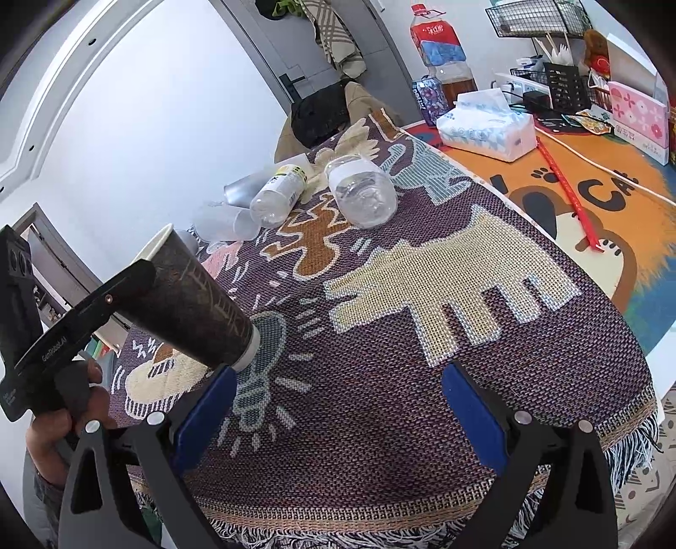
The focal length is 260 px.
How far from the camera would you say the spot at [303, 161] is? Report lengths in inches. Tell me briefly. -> About 19.0 inches from the camera.
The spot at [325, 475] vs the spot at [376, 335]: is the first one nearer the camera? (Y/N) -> Y
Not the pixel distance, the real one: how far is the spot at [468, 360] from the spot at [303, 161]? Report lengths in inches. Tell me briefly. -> Best guess: 18.9 inches.
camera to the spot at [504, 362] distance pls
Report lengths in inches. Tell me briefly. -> About 5.1 inches.
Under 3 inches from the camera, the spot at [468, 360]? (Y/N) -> N
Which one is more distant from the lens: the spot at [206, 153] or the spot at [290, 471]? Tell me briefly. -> That's the spot at [206, 153].
